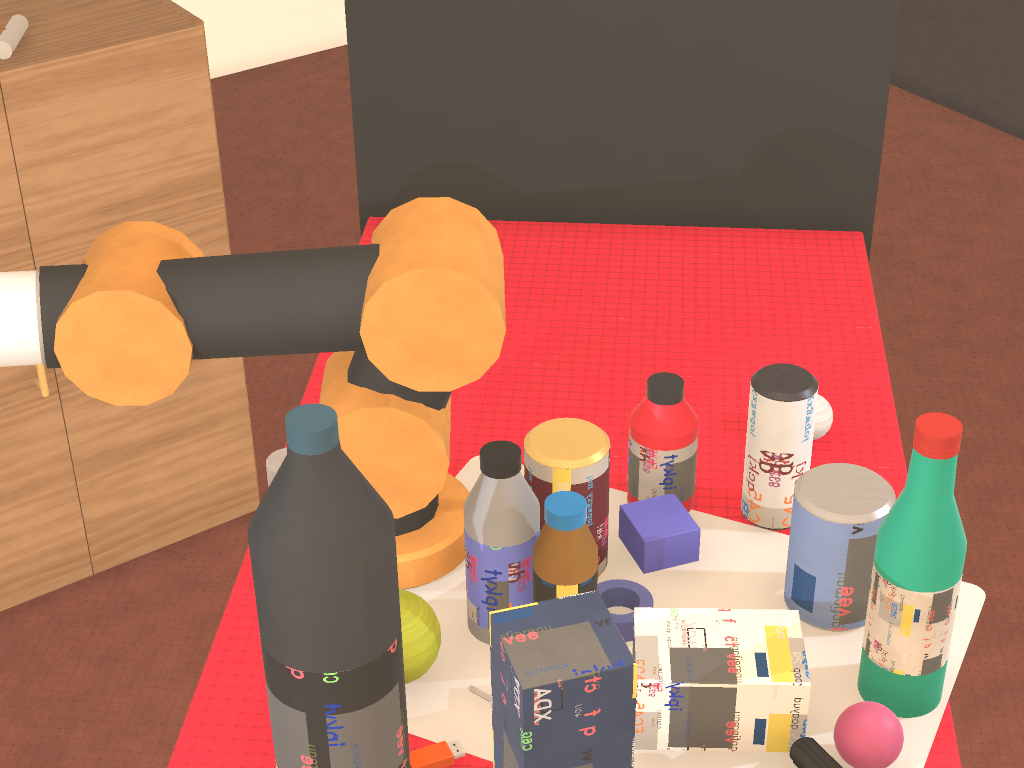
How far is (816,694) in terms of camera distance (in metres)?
1.201

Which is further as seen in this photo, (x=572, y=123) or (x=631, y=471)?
(x=572, y=123)

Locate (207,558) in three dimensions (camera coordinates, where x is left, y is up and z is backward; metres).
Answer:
(0.522, -0.299, -2.842)

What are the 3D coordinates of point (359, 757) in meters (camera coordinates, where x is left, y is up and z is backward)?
(0.096, -0.235, -1.042)

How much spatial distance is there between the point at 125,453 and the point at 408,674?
1.648 m

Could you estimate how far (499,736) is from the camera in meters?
0.991

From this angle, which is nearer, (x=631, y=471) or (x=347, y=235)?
(x=631, y=471)

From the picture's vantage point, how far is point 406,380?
3.970ft

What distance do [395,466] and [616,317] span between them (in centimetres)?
47.1

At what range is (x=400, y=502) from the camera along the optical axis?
1269 mm

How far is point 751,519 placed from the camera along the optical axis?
1.365 meters

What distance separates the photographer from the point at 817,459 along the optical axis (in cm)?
144.9

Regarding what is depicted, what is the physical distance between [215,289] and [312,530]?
345mm

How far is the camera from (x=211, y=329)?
1.250 meters

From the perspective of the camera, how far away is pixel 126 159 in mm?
2497

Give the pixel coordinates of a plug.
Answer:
[436, 755]

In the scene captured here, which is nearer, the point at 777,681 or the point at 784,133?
the point at 777,681

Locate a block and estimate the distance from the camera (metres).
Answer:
(659,533), 1.310 metres

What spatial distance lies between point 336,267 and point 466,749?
36.1 centimetres
